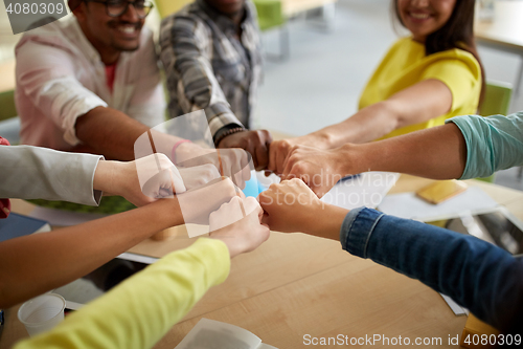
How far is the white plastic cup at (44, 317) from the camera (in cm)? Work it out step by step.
Opposite edges: (19, 320), (65, 301)
True span ~ 8.8 cm
Span in pixels = sqrt((65 - 19)**2 + (320 - 301)**2) = 50 px
Focal length ~ 380 px
Distance = focal length * true span / span in pixels = 380 * 8.8 / 50 = 66.9 cm
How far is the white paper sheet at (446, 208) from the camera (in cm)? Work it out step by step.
Opposite edges: (378, 209), (493, 199)
True span ~ 28.2 cm
Span in pixels = sqrt((493 - 378)**2 + (209 - 199)**2) = 115 px
Distance = focal length * true span / span in pixels = 380 * 28.2 / 115 = 93.2 cm
